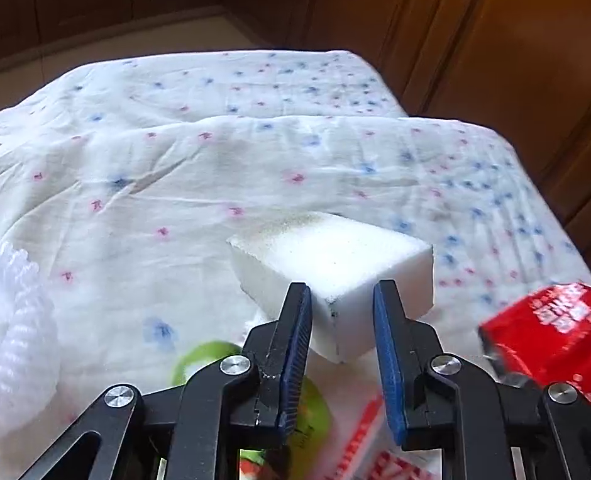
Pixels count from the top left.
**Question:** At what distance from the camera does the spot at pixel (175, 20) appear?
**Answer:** 48.1 inches.

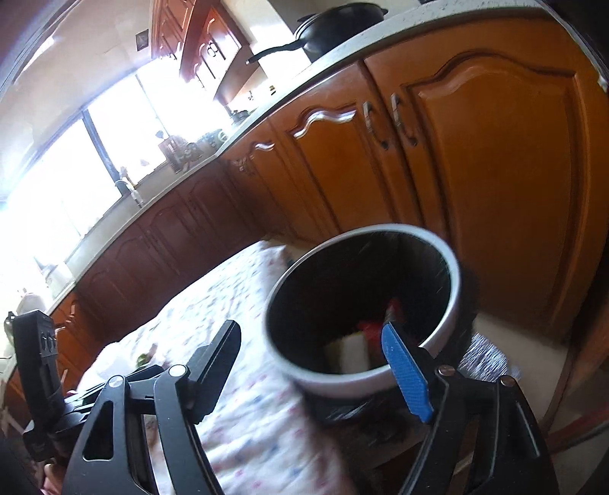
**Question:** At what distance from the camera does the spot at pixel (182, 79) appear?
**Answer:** 54.7 inches.

